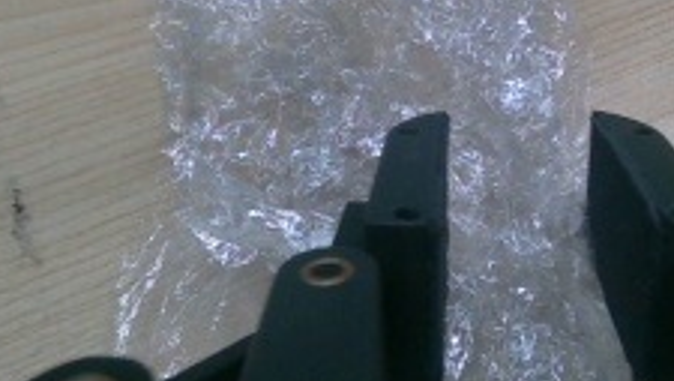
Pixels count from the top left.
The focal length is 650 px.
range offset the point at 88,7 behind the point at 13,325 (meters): 0.03
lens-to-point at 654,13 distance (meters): 0.14
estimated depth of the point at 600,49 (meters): 0.14
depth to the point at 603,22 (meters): 0.14
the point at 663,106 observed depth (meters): 0.13
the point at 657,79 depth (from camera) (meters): 0.13
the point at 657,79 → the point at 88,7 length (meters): 0.13
